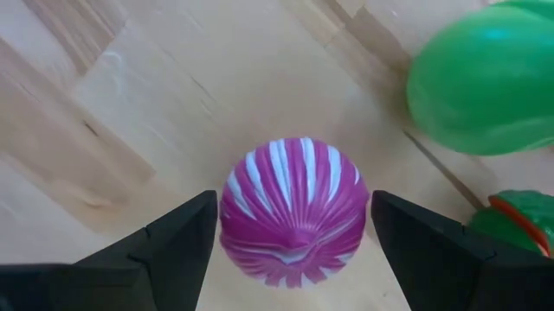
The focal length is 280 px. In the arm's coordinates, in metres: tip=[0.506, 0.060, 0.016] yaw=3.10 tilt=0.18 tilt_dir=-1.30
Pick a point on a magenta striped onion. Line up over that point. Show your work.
Magenta striped onion: pixel (295, 198)
Where the gripper would land: (303, 204)
Error right in the image: about -0.003 m
Error up in the image: about 0.009 m
Image right, in the arm's axes = (cos(yaw), sin(yaw)) = (cos(3.10), sin(3.10)) = (-0.999, 0.042)
Image up, in the arm's axes = (-sin(yaw), cos(yaw)) = (-0.042, -0.999)
Move = error right * image right + error up * image up = -0.003 * (-0.999, 0.042) + 0.009 * (-0.042, -0.999) = (0.003, -0.009) m
Goal = tip + move = (0.506, 0.060) + (0.003, -0.009) = (0.509, 0.051) m
Length of the move = sqrt(0.003^2 + (-0.009)^2) = 0.009 m
Lined up already (within 0.02 m)? 0.009 < 0.02, so yes
